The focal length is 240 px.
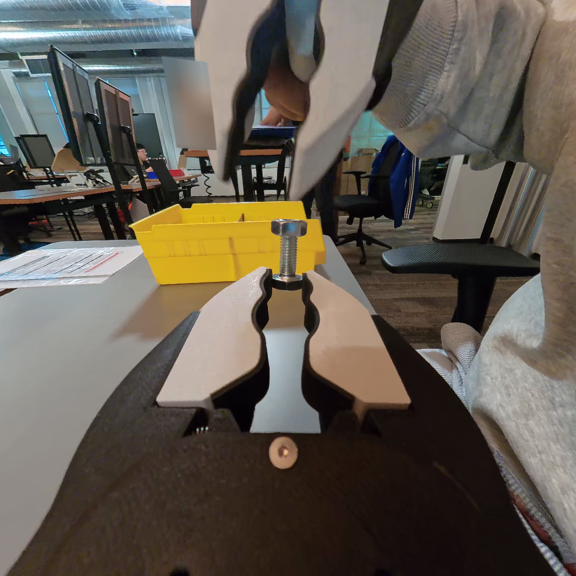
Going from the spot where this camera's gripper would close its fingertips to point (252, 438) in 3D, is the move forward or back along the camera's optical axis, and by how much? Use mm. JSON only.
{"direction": "back", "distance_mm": 92}

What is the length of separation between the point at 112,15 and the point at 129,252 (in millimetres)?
5248

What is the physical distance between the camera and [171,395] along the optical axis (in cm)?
6.5

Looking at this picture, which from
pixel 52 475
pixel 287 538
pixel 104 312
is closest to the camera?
pixel 287 538

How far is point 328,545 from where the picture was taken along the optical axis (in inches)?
1.53

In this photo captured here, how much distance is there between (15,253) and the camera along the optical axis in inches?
73.65

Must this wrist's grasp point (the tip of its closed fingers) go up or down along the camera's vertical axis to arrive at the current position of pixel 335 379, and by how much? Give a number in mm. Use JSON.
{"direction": "down", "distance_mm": 35}

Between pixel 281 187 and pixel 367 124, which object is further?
pixel 367 124

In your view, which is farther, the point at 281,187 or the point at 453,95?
the point at 281,187

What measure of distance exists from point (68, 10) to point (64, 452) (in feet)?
19.116

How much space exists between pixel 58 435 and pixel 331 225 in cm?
236.6

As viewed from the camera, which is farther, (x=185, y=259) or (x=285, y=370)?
(x=185, y=259)

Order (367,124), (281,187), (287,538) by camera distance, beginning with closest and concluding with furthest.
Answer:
1. (287,538)
2. (281,187)
3. (367,124)

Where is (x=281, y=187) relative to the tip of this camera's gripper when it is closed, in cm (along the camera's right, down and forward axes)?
(-6.0, -95.1, 216.1)

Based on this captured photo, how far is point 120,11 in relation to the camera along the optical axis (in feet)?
11.088

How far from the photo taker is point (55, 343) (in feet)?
0.923

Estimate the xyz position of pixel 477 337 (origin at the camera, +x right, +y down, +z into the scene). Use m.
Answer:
(0.264, 0.069, 0.336)

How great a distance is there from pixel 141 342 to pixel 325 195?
6.908 feet

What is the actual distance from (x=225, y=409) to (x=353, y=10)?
0.497 feet

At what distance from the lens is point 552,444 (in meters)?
0.161

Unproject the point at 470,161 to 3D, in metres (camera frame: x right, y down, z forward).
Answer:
(0.212, -0.146, 0.280)

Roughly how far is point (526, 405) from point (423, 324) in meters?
1.461

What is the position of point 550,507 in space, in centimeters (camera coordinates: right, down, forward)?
(15.8, 13.2, 14.5)

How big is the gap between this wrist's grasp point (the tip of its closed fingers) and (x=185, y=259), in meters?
0.287

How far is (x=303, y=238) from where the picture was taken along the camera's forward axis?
1.216 ft

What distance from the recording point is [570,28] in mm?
175

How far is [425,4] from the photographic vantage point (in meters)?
0.154
